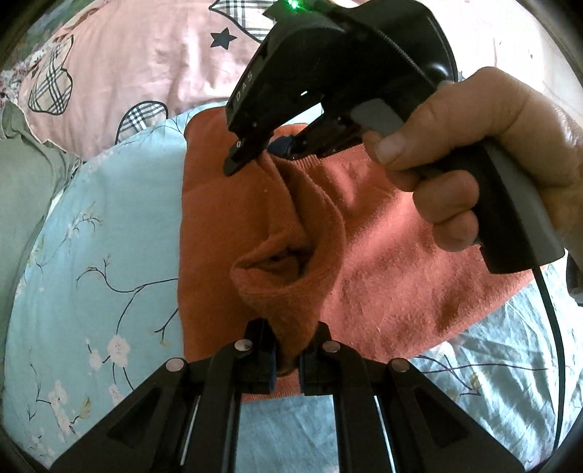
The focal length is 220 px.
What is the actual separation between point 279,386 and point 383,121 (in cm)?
15.1

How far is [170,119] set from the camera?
1.100 ft

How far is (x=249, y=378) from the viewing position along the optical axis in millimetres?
66

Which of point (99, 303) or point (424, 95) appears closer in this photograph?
point (424, 95)

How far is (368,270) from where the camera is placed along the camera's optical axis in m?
0.148

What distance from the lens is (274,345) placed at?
0.269 ft

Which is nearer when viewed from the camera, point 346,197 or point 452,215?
point 452,215

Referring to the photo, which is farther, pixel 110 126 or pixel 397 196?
pixel 110 126

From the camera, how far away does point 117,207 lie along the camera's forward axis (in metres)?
0.235

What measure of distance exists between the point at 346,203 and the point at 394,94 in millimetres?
129

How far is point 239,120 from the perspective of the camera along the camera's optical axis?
0.120 meters

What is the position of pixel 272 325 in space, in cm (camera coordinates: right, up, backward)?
(-0.6, -3.3, -8.7)

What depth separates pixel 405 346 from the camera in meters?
0.124

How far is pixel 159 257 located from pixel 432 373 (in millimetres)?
250

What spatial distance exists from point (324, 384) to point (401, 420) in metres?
0.030

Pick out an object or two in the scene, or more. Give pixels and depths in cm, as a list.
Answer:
- rust-orange knitted sweater (383, 262): 15.2 cm

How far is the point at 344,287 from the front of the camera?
141 millimetres

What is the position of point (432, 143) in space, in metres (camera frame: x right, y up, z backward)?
(0.050, 0.035, -0.061)
